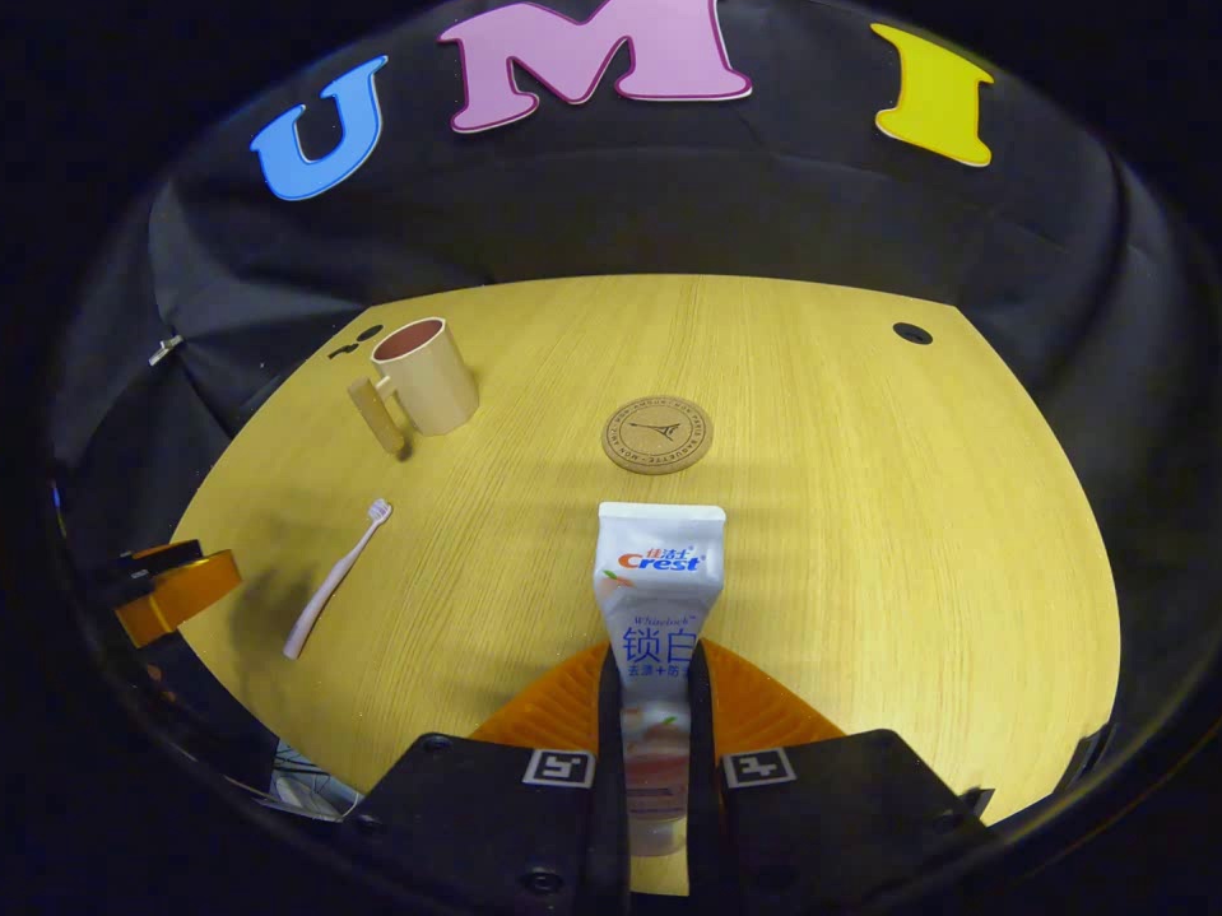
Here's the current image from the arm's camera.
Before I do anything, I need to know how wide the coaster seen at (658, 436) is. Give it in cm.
9.2
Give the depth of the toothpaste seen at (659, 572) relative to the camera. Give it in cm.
11.8
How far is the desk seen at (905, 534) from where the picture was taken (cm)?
25.9
